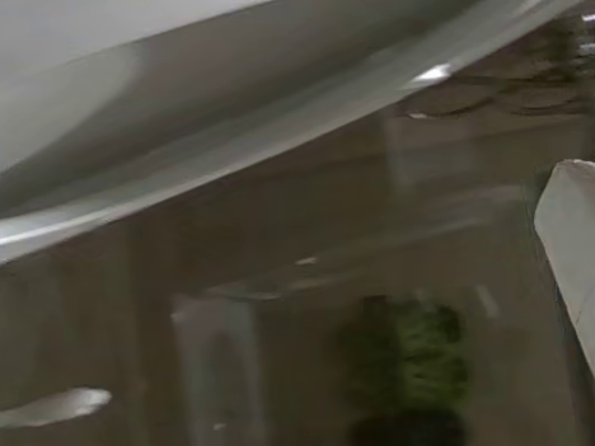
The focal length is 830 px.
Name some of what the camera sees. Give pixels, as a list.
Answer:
- glass shower wall (351, 344)

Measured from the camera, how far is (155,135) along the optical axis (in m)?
0.441

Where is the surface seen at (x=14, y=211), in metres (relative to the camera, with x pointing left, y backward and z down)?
(0.165, -0.465, -0.007)

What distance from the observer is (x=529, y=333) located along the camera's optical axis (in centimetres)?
169.6

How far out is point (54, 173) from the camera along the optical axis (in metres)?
0.452

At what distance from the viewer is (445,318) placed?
1.716 meters

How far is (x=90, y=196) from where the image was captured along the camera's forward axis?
1.521ft

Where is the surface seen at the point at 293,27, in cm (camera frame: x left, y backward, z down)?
(0.3, -36.5, -8.5)

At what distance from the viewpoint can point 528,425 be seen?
1686 millimetres

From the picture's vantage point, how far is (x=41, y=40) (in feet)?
0.699

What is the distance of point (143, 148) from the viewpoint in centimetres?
45.0
